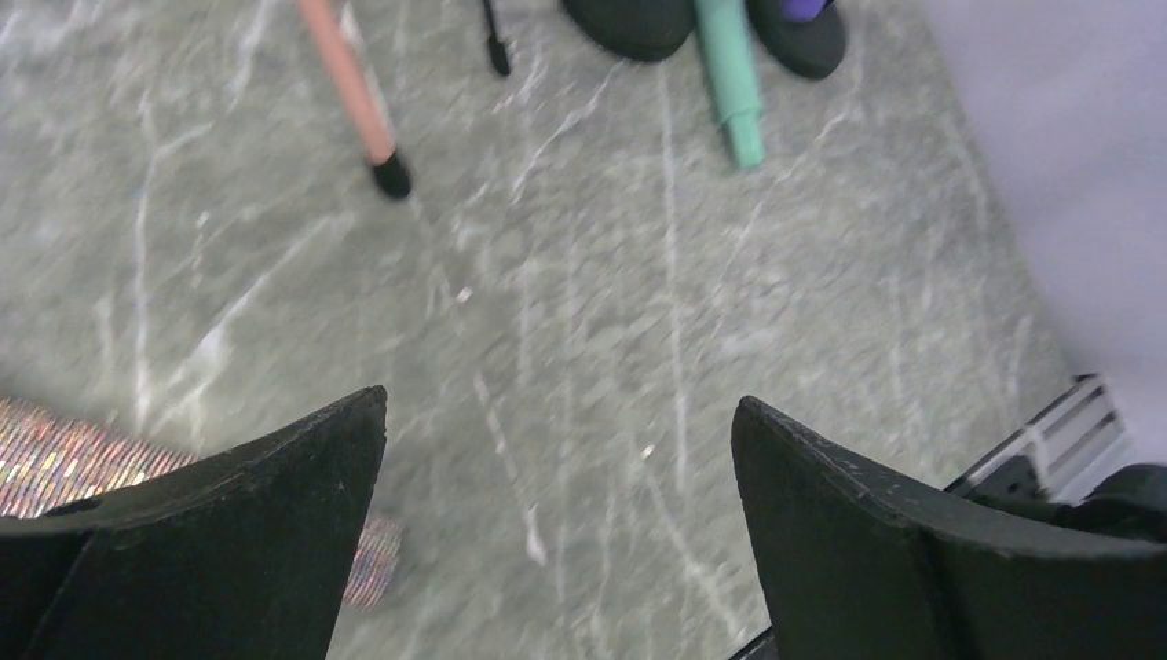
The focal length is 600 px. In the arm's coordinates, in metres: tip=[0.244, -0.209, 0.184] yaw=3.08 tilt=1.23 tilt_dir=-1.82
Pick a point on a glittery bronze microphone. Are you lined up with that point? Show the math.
Glittery bronze microphone: at (66, 461)
Spot straight below the gripper: (408, 456)
Error right in the picture: about -0.126 m
Error up in the picture: about -0.012 m
Picture right, in the arm's axes = (cos(yaw), sin(yaw)) = (cos(3.08), sin(3.08)) = (-0.998, 0.062)
Picture up, in the arm's axes = (-sin(yaw), cos(yaw)) = (-0.062, -0.998)
Move = error right * picture right + error up * picture up = -0.126 * (-0.998, 0.062) + (-0.012) * (-0.062, -0.998) = (0.126, 0.004) m
Target = tip + move = (0.244, -0.209) + (0.126, 0.004) = (0.370, -0.205) m
Distance to move = sqrt(0.126^2 + 0.004^2) = 0.126 m
Lined up (within 0.02 m)? 0.126 >= 0.02, so no
